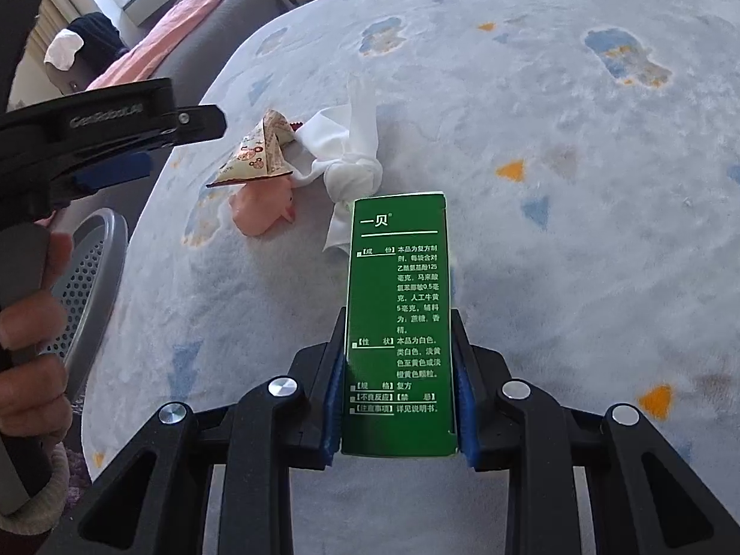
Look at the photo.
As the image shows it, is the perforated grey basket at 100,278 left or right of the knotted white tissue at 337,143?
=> left
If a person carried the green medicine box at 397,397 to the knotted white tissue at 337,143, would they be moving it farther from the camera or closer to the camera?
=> farther
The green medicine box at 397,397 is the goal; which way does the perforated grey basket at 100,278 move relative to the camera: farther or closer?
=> closer
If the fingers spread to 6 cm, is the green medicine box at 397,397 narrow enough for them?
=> Yes
